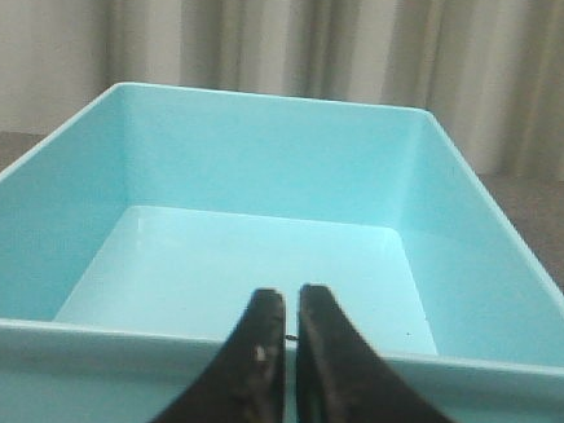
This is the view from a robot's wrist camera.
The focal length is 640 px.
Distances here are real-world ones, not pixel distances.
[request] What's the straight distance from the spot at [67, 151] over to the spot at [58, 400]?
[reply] 19.6 cm
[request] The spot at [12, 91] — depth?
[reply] 63.9 cm
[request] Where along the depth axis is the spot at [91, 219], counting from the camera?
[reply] 42.2 cm
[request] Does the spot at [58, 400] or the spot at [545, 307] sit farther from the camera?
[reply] the spot at [545, 307]
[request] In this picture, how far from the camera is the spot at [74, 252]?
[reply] 39.2 cm
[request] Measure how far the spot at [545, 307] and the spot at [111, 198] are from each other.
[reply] 31.8 cm
